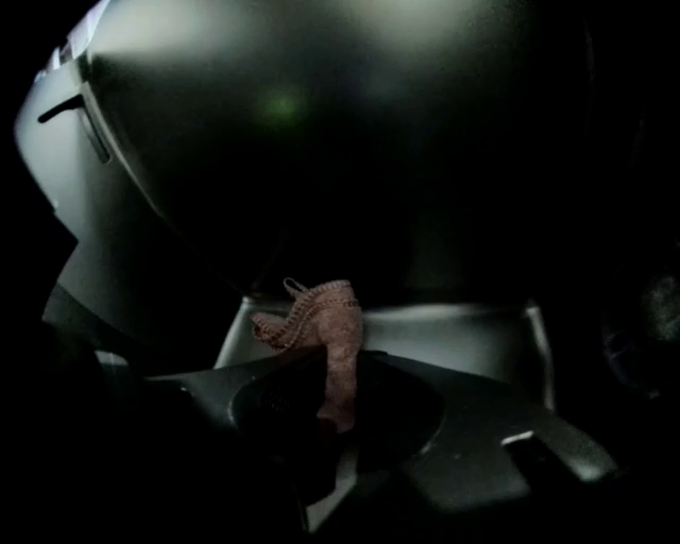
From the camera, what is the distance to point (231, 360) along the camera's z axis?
13.9 cm

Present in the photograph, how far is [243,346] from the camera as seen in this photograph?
14.6cm

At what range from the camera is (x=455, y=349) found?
97 millimetres

